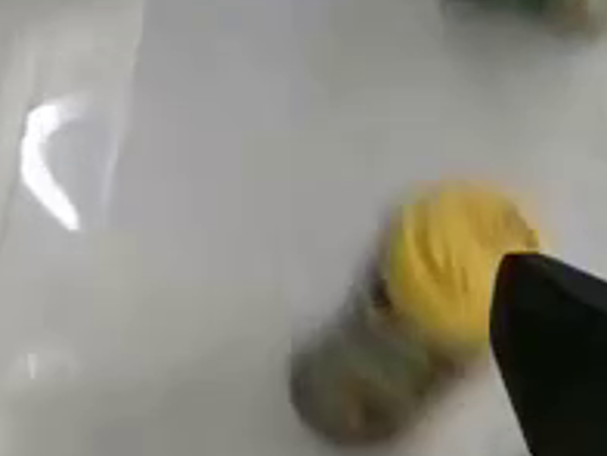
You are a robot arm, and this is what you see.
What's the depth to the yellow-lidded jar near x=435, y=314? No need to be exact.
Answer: around 29 cm
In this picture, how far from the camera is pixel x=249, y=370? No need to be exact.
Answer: around 38 cm
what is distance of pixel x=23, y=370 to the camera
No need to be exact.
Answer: around 36 cm
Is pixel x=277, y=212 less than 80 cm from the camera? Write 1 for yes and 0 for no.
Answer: 1
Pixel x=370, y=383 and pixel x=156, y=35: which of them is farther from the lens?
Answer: pixel x=156, y=35
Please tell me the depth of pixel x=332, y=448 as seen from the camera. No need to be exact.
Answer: around 38 cm
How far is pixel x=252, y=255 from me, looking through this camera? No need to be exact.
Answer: around 41 cm
